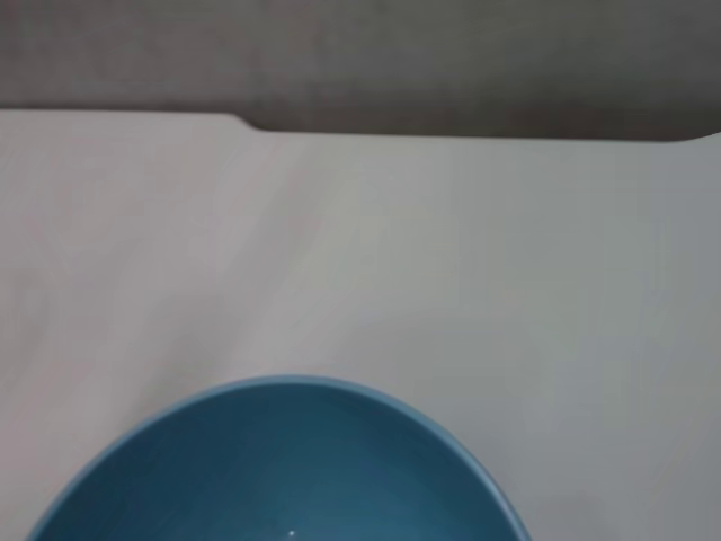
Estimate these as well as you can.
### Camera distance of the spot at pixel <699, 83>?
43.8 centimetres

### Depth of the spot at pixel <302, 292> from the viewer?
42.3 centimetres

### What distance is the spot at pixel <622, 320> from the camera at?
35.1 centimetres

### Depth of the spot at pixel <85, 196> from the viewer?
57.3 centimetres

